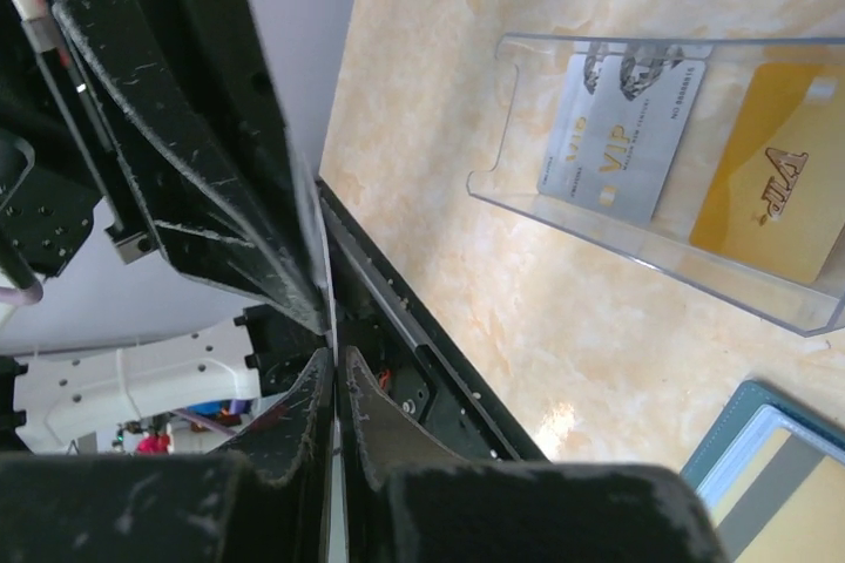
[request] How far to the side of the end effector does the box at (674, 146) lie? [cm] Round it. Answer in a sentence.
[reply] I need to move sideways to line up with the box at (674, 146), and the move is 18 centimetres to the right.
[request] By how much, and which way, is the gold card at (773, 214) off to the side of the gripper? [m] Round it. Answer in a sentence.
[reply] Compared with the fingertips, the gold card at (773, 214) sits off to the side by 0.20 metres to the right.
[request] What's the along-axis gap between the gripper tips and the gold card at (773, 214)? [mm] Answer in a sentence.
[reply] The approach-axis offset between the TCP and the gold card at (773, 214) is 90 millimetres.
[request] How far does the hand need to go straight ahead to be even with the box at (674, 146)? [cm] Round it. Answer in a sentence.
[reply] To be level with the box at (674, 146), the gripper must still advance 15 centimetres.
